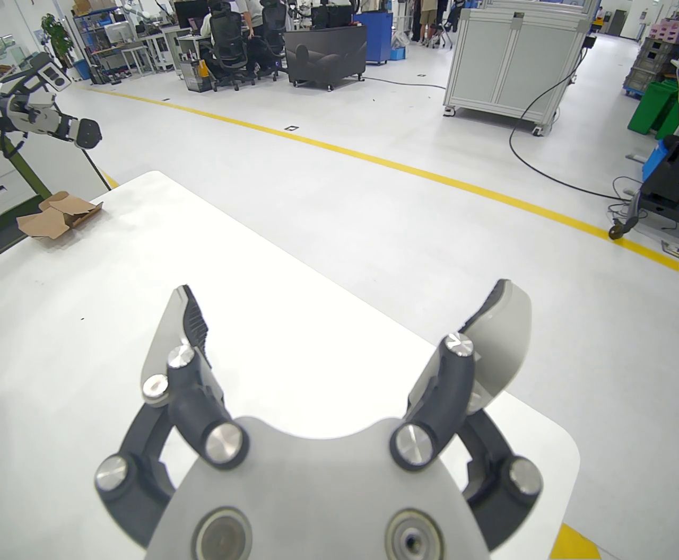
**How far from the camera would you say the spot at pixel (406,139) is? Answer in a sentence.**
Looking through the camera, the spot at pixel (406,139) is about 2.10 m away.

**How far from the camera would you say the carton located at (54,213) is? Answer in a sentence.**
Looking through the camera, the carton located at (54,213) is about 0.49 m away.

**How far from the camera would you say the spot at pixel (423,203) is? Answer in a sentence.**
Looking through the camera, the spot at pixel (423,203) is about 1.52 m away.

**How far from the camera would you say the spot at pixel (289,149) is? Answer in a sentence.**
Looking through the camera, the spot at pixel (289,149) is about 2.05 m away.

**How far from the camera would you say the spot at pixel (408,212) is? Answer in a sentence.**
Looking through the camera, the spot at pixel (408,212) is about 1.46 m away.

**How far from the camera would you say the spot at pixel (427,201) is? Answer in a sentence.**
Looking through the camera, the spot at pixel (427,201) is about 1.53 m away.

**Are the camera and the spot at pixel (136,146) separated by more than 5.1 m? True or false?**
false

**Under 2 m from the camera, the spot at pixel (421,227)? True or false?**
true

